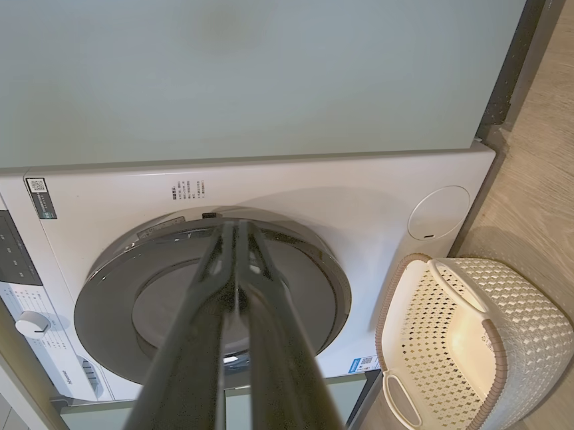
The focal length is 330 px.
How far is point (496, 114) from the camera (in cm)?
48.1
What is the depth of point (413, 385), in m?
0.589
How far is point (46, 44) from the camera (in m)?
0.341
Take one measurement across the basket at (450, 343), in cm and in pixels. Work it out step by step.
Actual size: about 30.5 cm
Endpoints: (376, 338), (572, 353)
Apparent size = sqrt((572 - 376)^2 + (353 - 338)^2) = 197 px
